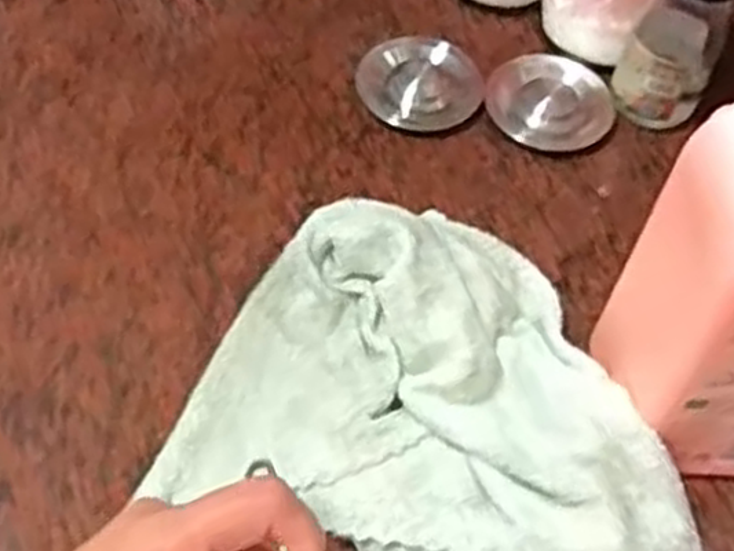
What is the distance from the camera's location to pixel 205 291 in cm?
57.8

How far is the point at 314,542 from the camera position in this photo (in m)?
0.35

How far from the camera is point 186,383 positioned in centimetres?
54.3

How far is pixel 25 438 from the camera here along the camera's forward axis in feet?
1.70

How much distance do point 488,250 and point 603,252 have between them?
85 millimetres

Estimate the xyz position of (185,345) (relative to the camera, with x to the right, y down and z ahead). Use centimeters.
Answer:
(-10.2, 3.8, 55.7)

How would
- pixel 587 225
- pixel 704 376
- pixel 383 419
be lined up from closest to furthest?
pixel 704 376 → pixel 383 419 → pixel 587 225

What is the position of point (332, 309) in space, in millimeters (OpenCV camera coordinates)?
(-20, 17, 554)

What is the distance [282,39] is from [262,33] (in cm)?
1.6

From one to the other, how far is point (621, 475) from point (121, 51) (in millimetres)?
430

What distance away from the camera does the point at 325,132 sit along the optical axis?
25.48 inches

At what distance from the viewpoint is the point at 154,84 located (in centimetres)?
66.4

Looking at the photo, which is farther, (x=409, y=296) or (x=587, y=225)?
(x=587, y=225)

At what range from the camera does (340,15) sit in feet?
2.36

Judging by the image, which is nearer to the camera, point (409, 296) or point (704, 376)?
point (704, 376)

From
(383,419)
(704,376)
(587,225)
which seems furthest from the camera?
(587,225)

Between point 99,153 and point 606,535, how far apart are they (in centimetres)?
37.6

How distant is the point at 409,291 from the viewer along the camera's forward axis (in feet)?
1.73

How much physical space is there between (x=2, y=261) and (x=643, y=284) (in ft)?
1.17

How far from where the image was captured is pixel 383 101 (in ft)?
2.19

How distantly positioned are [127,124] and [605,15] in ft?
1.08

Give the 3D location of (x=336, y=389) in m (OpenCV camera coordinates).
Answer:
(-0.017, 0.058, 0.528)
